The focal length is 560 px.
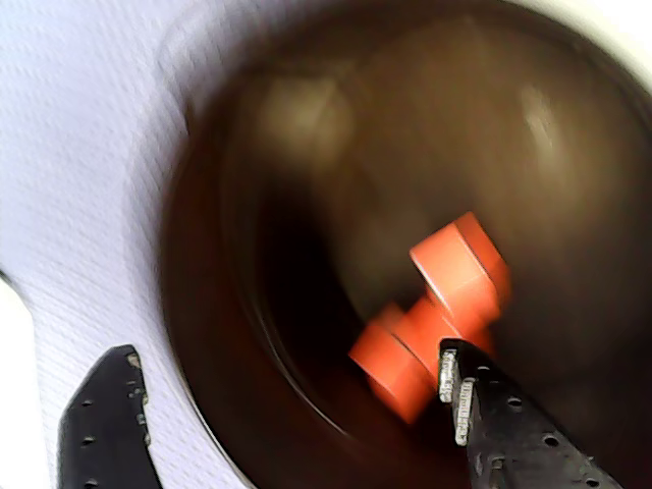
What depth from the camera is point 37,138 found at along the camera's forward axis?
0.32 meters

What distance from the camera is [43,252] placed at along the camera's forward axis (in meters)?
0.34

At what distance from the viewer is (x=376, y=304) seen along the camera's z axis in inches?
9.60

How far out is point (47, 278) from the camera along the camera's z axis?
1.111 ft

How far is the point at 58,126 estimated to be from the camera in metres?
0.31

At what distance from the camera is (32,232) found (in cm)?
33.4

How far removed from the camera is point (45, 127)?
1.034ft
